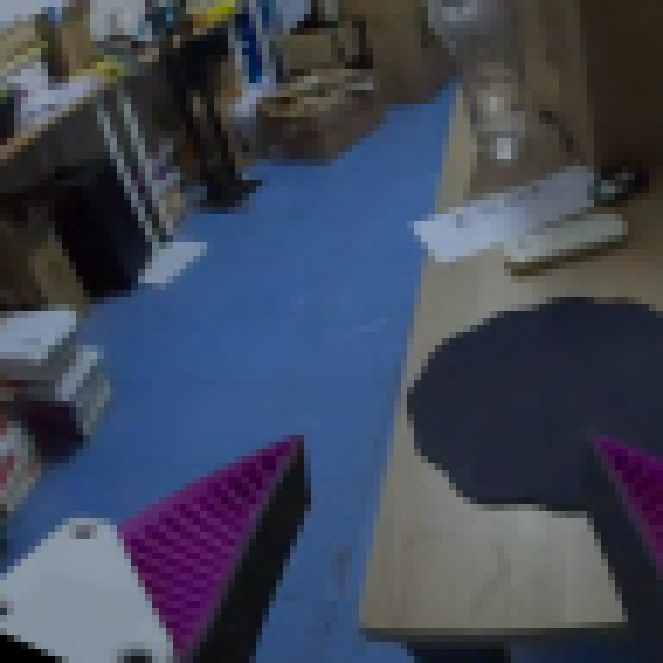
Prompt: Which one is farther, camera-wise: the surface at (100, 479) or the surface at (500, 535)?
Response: the surface at (100, 479)

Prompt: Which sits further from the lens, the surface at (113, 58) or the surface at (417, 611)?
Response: the surface at (113, 58)

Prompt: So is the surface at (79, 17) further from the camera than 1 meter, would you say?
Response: yep

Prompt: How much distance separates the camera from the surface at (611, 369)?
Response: 0.40 meters

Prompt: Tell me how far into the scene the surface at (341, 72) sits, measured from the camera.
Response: 2.94 meters

